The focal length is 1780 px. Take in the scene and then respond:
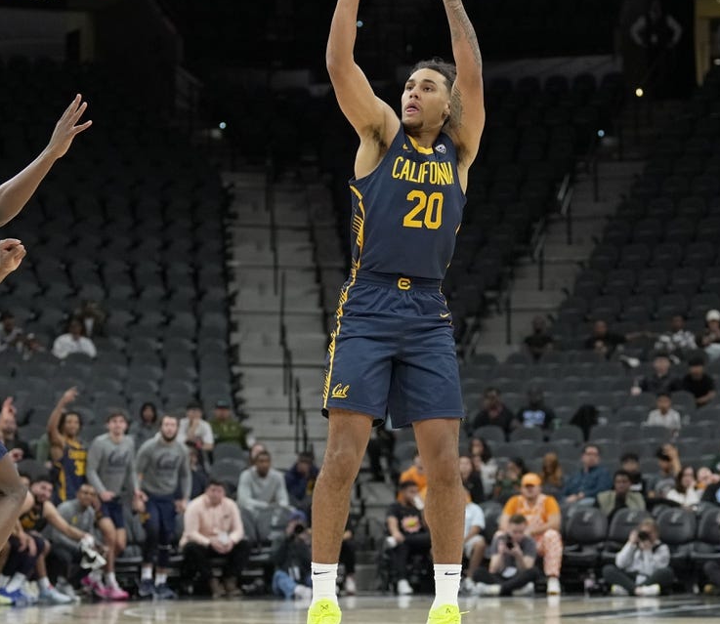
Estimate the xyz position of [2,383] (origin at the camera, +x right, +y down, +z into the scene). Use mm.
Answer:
(-3782, 754, 18924)

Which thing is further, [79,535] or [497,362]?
[497,362]

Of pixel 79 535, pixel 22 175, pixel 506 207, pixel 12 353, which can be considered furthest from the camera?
pixel 506 207

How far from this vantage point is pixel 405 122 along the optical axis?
7044 mm

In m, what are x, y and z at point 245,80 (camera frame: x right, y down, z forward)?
(-1.95, -3.95, 30.33)

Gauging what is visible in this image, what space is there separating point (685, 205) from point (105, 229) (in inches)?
304

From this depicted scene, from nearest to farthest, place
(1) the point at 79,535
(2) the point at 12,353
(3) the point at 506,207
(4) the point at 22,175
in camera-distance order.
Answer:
(4) the point at 22,175 → (1) the point at 79,535 → (2) the point at 12,353 → (3) the point at 506,207

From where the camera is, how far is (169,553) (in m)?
17.6

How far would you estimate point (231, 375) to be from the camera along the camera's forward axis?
21.5 meters

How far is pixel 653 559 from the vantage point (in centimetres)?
1652

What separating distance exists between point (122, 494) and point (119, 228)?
22.0ft

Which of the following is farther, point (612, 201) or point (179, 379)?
point (612, 201)

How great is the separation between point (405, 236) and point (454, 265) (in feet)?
57.0

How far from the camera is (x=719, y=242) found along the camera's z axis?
23.0 meters

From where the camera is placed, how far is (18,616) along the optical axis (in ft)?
44.5

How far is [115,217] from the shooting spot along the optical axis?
23.3 meters

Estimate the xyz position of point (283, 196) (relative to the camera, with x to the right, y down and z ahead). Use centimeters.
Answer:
(-117, -177, 2730)

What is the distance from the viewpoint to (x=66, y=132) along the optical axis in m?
7.15

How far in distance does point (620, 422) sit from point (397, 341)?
12784 mm

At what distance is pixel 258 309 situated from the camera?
967 inches

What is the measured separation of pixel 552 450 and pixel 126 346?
17.4 ft

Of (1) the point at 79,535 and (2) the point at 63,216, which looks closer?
(1) the point at 79,535

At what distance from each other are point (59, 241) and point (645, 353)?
24.4 ft
